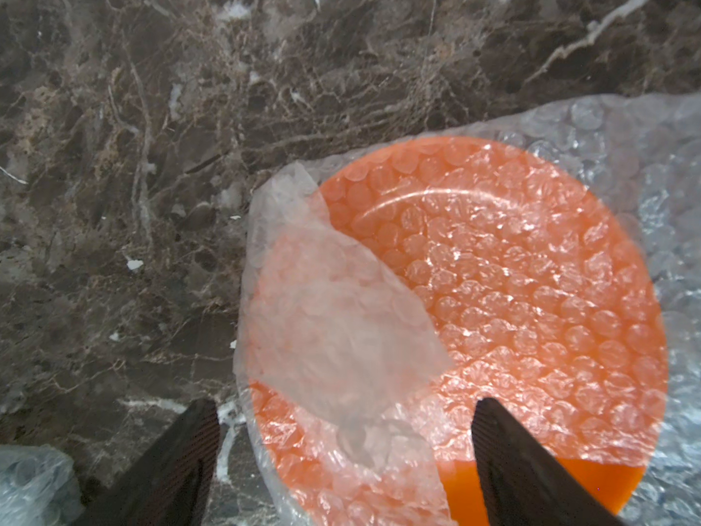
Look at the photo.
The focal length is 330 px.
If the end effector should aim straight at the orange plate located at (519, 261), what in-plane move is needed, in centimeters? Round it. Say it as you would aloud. Right seven centimetres and up two centimetres.
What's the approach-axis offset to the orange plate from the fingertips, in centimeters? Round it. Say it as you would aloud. Five centimetres.
